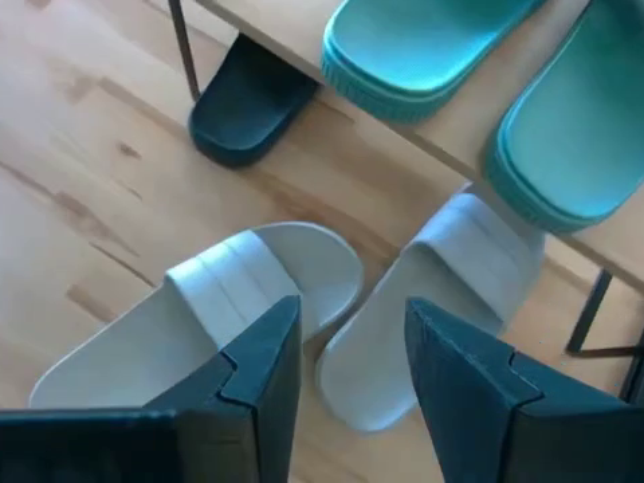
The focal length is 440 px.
Input: Tell me how far into the scene the black slide sits, measured from the camera. Measure in cm.
Output: ~39.0 centimetres
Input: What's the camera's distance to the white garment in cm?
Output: Can't see any white garment
